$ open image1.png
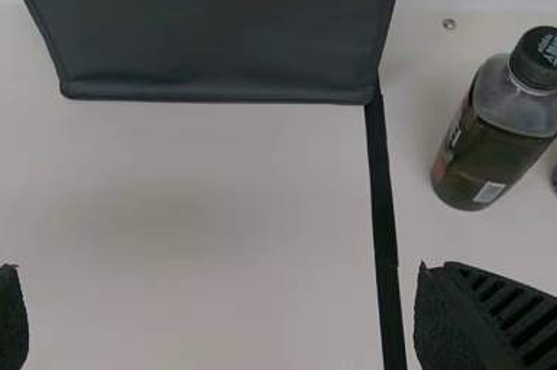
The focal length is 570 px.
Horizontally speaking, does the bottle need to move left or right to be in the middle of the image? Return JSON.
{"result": "left"}
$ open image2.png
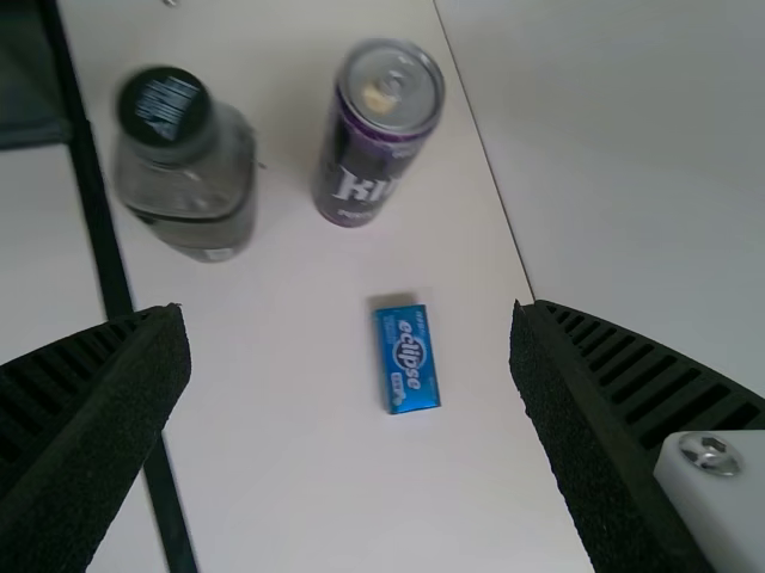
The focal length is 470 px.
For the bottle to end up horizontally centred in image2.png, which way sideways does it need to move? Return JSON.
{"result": "right"}
